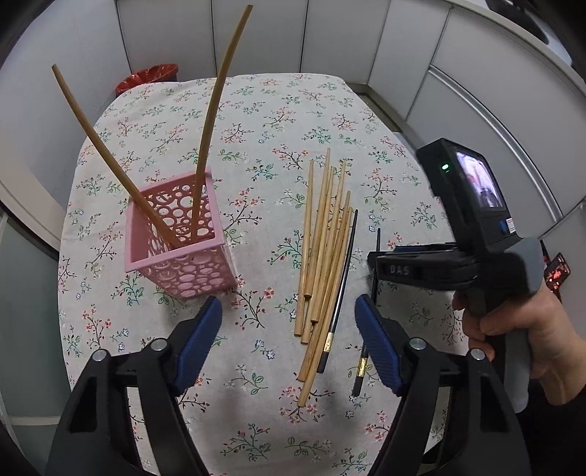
Tell me: the spot at (163, 196) or the spot at (286, 242), which is nearer the camera? Use a full sentence.
=> Comparing how far the spot at (163, 196) and the spot at (286, 242) are from the camera, the nearer is the spot at (163, 196).
Is the separation between the spot at (373, 153) and the camera under 70 cm?
=> yes
I'd like the distance from the camera to the spot at (186, 204). Give it in centimetres. No need to be exact. Use a full sentence.
=> From the lens, the spot at (186, 204) is about 27 cm away.
Measure the spot at (286, 242) to the spot at (253, 86), straight line. Give it in centimetres. No need to be exact. Use a full sentence.
=> The estimated distance from the spot at (253, 86) to the spot at (286, 242) is 40 cm.
Please tell me the depth of the spot at (303, 138) as seen from the camera. Give it in centimetres. No need to be exact. Use a full sentence.
=> The camera sees the spot at (303, 138) at a depth of 35 cm.
Not the pixel distance, the real one: how far is the spot at (163, 196) from the spot at (268, 153) in centimetres? No need to be exact. Use a full sentence.
=> The distance separating the spot at (163, 196) and the spot at (268, 153) is roughly 19 cm.
